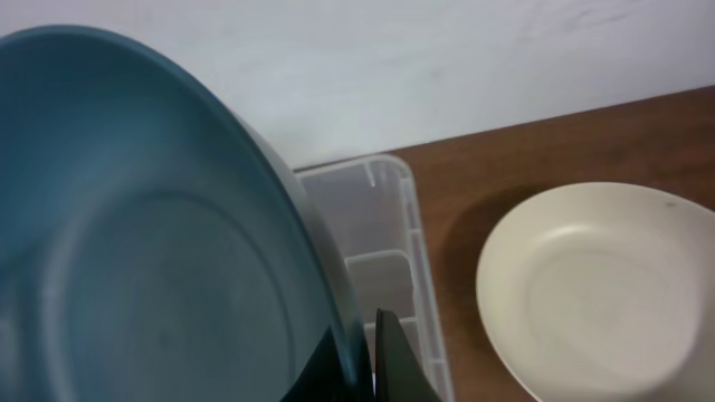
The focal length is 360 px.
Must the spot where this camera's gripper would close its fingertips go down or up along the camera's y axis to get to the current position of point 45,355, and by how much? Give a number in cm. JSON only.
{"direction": "down", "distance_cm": 3.2}

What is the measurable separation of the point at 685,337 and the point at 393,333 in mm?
327

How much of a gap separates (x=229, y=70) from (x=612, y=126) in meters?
0.422

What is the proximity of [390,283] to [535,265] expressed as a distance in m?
0.137

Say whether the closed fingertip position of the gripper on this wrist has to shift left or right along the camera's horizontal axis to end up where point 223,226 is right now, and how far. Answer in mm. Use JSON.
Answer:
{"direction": "left", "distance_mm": 46}

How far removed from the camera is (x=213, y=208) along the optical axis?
5.14 inches

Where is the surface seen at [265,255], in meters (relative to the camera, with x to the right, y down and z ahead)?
(-0.030, 0.019, 0.124)

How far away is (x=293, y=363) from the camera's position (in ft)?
0.400

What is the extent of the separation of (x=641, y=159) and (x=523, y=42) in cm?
17.3

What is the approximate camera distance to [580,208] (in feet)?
1.075

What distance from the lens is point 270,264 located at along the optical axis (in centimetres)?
12.4

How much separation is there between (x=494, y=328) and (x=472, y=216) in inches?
5.19

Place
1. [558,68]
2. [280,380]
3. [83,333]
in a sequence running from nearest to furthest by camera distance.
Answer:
[280,380] < [83,333] < [558,68]

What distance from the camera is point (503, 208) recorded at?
380 millimetres

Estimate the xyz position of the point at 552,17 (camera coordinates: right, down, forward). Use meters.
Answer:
(0.184, -0.170, 0.334)

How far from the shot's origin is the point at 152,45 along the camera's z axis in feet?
1.147

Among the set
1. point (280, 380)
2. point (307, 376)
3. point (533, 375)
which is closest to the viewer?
point (307, 376)

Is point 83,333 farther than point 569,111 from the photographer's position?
No

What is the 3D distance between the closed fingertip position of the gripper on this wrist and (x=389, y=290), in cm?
27.4

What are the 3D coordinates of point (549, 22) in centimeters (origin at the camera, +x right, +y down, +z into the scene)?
(18.4, -16.7, 33.8)

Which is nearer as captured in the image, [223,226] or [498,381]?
[223,226]

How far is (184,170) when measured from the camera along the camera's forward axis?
13.4 centimetres

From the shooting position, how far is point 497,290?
0.313 meters

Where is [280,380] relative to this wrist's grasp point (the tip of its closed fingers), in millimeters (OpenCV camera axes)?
(-25, 27, 29)

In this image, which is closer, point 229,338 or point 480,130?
point 229,338

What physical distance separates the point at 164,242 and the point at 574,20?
15.35 inches

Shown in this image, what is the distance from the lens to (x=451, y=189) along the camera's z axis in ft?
1.344
